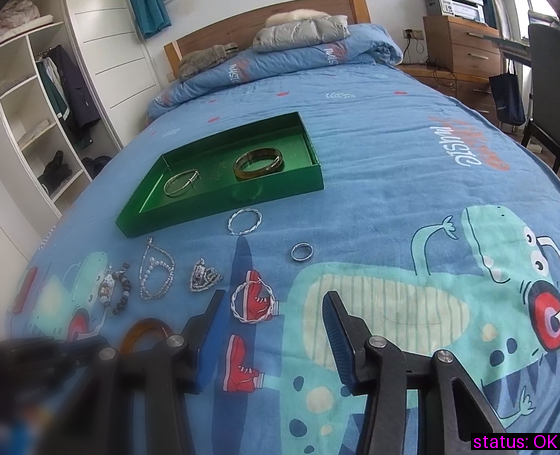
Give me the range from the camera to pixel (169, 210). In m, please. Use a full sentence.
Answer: Pixel (169, 210) lies at roughly 0.282 metres from the camera.
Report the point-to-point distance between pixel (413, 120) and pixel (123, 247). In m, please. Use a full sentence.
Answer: The real-world distance between pixel (413, 120) and pixel (123, 247) is approximately 0.554 metres.
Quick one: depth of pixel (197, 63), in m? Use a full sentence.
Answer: The distance between the lens and pixel (197, 63) is 1.115 metres.
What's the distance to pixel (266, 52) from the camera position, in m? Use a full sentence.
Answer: The estimated depth of pixel (266, 52) from the camera is 1.061 metres.
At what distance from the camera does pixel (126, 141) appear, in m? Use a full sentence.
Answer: The distance from the camera to pixel (126, 141) comes out to 1.334 metres.
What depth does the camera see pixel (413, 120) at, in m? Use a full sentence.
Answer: From the lens, pixel (413, 120) is about 0.373 metres away.
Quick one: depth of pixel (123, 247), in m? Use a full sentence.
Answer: The camera sees pixel (123, 247) at a depth of 0.304 metres.
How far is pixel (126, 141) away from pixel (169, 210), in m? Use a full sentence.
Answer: As the crow flies, pixel (126, 141) to pixel (169, 210) is 1.522 metres.
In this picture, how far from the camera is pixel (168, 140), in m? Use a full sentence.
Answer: The distance between the lens and pixel (168, 140) is 0.658 metres.
